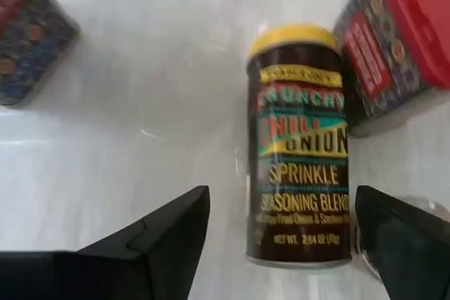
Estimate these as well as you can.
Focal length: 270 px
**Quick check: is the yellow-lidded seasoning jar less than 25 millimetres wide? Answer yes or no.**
no

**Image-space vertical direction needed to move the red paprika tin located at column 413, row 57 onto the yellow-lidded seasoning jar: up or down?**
down

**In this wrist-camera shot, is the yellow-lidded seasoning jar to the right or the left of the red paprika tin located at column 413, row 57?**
left

